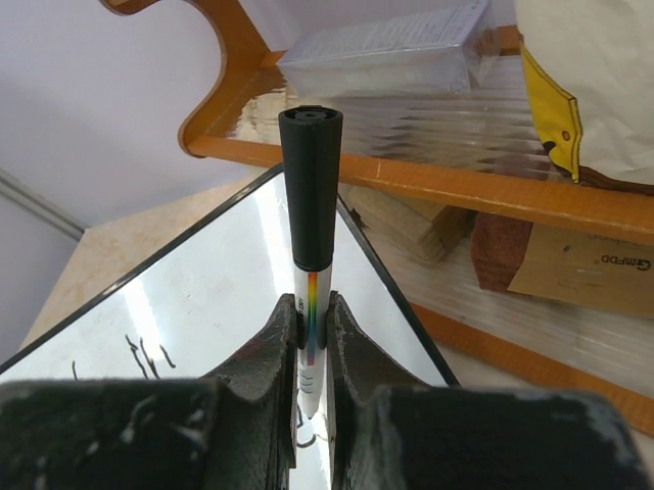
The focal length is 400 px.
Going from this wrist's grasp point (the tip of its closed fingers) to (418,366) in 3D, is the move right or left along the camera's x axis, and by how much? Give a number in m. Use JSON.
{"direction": "right", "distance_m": 0.054}

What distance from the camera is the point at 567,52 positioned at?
134 millimetres

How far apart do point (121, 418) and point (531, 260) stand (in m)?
0.277

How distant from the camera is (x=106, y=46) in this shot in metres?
0.490

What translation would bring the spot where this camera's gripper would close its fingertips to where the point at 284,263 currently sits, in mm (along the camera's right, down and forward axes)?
(-22, -11, 93)

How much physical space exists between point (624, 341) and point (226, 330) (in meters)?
0.270

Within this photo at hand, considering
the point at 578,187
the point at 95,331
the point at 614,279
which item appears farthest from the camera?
the point at 95,331

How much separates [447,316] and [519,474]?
30.7 centimetres

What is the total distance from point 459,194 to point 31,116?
0.672 meters

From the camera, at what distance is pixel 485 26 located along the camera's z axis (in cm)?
24.1

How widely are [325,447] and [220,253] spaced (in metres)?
0.132

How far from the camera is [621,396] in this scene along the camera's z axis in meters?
0.243

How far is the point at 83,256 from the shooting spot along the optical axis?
2.466ft

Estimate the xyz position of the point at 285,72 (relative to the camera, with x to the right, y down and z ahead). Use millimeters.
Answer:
(-35, -149, 339)

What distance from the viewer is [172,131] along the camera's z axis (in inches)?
23.19

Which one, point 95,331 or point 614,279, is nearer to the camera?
point 614,279

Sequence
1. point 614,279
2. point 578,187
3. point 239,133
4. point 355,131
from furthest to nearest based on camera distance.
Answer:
point 239,133 → point 355,131 → point 614,279 → point 578,187

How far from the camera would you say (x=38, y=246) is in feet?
2.531

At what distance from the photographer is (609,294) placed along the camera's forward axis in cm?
22.7

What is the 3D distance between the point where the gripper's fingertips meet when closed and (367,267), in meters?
0.086

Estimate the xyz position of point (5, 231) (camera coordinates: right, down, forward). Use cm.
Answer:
(-59.2, -3.2, 72.8)

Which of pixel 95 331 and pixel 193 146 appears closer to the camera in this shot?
pixel 95 331

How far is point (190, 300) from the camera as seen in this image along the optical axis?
0.257 meters

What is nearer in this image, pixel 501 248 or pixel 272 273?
pixel 272 273

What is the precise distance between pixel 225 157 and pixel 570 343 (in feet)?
1.054

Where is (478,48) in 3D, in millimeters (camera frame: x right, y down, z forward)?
(92, -121, 241)

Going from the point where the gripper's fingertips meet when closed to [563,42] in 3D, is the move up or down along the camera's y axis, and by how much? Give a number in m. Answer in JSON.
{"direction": "up", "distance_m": 0.090}
